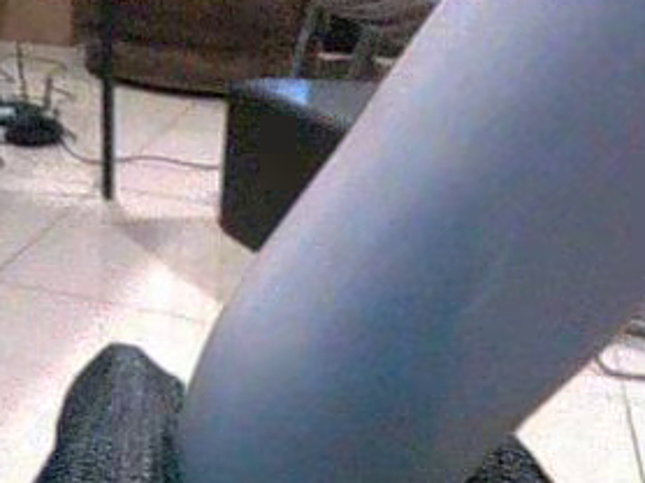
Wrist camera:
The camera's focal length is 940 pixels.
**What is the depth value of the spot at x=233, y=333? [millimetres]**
Approximately 80 millimetres.

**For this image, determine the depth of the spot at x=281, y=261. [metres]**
Estimated at 0.080 metres.

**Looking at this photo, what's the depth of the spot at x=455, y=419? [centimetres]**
It's 6.6 centimetres away.

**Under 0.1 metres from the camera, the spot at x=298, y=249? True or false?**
true

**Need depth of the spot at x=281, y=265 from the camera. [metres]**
Maybe 0.079 metres.

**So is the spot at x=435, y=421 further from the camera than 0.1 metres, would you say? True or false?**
false

